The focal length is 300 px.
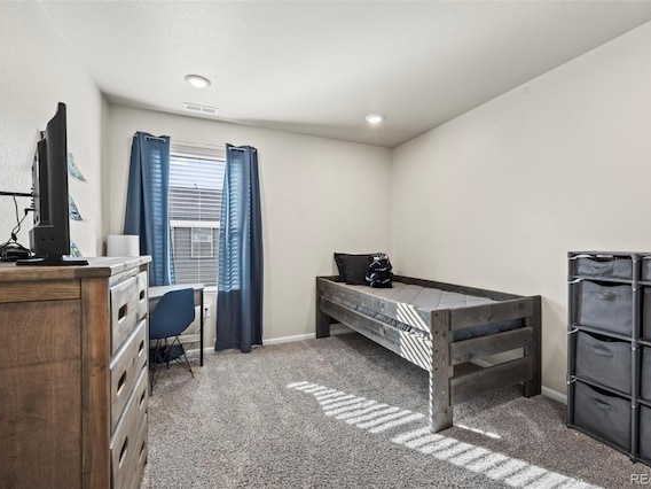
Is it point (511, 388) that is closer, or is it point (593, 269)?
point (593, 269)

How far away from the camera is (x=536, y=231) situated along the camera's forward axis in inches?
92.6

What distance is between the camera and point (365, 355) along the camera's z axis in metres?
3.21

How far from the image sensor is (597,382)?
5.79 feet

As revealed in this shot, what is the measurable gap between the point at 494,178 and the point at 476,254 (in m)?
0.73

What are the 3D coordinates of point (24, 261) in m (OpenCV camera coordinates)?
(-0.93, 0.05, 0.98)

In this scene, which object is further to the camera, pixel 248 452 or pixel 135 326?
pixel 248 452

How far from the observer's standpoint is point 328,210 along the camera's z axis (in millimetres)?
3865

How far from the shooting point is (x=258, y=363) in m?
3.04

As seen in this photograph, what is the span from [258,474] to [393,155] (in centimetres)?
378

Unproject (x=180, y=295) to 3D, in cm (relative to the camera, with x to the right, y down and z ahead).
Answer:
(-122, 43, 262)

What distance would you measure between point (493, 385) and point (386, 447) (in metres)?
0.92

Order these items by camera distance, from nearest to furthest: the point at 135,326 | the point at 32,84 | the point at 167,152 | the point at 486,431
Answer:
the point at 135,326 < the point at 32,84 < the point at 486,431 < the point at 167,152

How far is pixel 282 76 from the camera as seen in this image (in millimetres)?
2421

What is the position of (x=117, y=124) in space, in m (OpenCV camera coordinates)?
(-2.02, -1.17, 3.04)

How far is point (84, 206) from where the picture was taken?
2349 millimetres

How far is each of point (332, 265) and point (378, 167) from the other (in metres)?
1.51

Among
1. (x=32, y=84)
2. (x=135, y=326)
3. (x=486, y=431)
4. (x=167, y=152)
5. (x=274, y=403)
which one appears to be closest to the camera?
(x=135, y=326)

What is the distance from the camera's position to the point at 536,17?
1711 mm

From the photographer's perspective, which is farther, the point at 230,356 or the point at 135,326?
the point at 230,356

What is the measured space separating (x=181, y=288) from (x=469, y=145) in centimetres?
306

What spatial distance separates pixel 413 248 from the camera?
12.3ft

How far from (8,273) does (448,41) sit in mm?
2401
